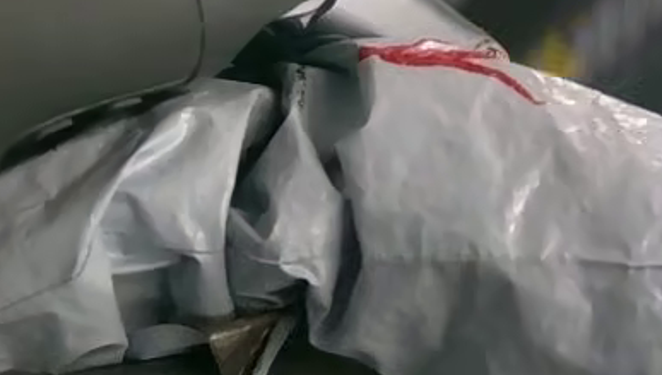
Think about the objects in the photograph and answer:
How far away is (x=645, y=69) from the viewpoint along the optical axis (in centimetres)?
32.1

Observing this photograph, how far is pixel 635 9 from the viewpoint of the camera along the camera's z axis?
1.063ft

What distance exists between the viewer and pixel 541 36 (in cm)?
34.4

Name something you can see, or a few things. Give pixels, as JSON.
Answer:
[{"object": "crumpled grey package", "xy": [539, 267]}]

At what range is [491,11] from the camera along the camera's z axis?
1.167 feet
